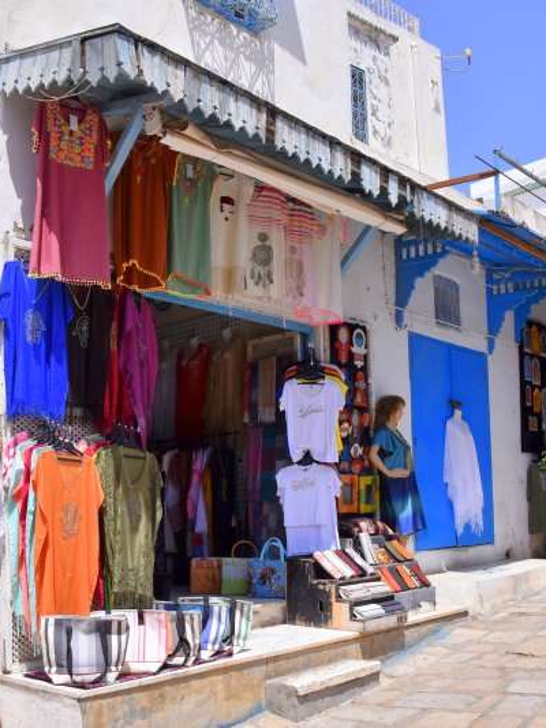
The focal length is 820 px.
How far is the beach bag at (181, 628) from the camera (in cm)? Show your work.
Endpoints: (177, 602), (177, 666)
Actual size ≈ 38.5 cm
Apparent size = 666 − 602 = 64 px
Distance = focal length × actual size ÷ apparent size = 820 × 38.5 ÷ 64 = 493.3 cm
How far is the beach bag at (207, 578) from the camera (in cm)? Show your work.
Endpoints: (205, 557), (205, 594)
Actual size ≈ 32.1 cm
Apparent size = 594 − 557 = 37 px
Distance = focal length × actual size ÷ apparent size = 820 × 32.1 ÷ 37 = 711.4 cm
